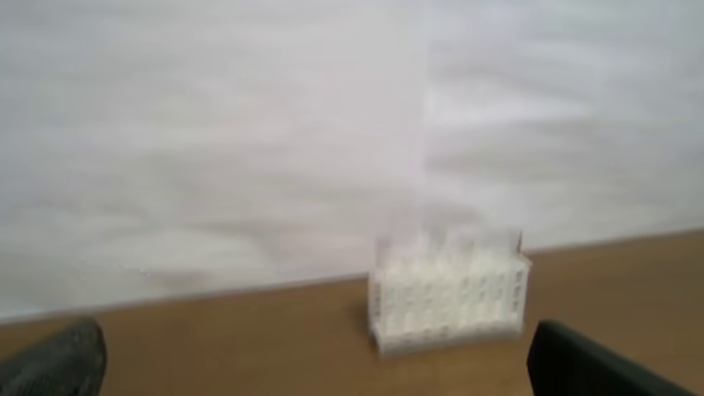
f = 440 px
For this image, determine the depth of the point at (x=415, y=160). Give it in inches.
Roughly 25.6 in.
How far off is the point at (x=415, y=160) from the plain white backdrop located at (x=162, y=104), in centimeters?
Straight line: 35.9 cm.
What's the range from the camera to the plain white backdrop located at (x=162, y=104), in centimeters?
Estimated at 53.3 cm.
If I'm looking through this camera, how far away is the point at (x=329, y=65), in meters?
The camera is 0.575 m from the point at (x=329, y=65).
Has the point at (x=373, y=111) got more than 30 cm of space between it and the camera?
yes
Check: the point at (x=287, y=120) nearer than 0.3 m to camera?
no
